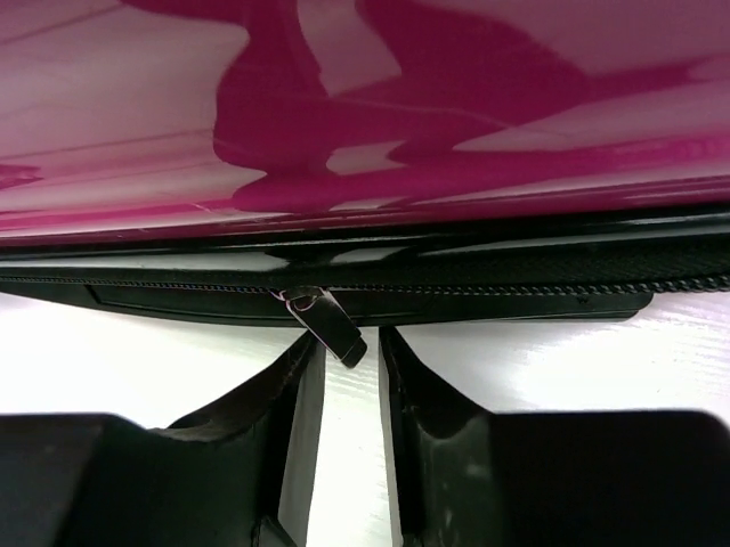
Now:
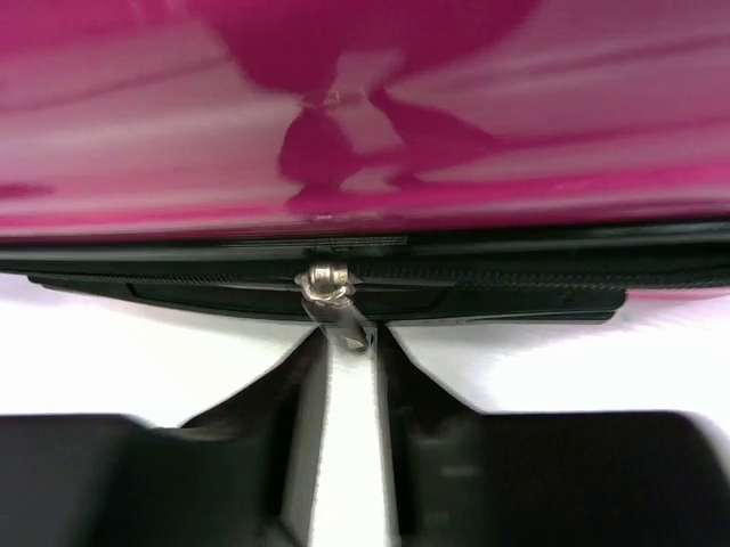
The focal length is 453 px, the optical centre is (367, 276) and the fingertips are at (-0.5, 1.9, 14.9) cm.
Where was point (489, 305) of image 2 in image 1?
[493, 308]
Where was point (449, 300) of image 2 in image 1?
[446, 302]
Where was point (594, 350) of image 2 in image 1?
[617, 344]
